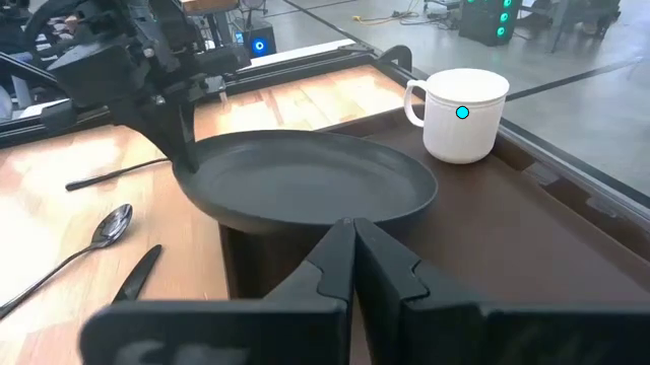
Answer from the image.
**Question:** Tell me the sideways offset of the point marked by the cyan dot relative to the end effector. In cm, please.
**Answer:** 13.9 cm right, roughly.

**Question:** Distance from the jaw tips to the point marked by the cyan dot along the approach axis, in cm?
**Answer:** 26.4 cm ahead.

